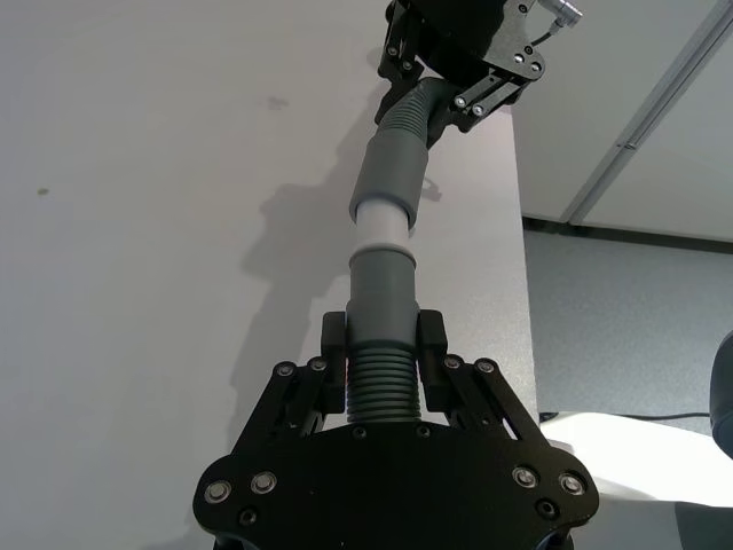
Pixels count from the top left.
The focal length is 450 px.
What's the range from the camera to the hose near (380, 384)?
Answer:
~0.15 m
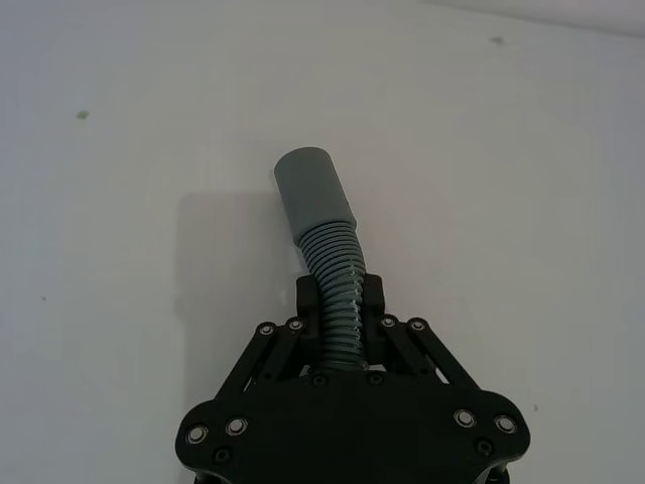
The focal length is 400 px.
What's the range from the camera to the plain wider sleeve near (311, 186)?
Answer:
~0.18 m
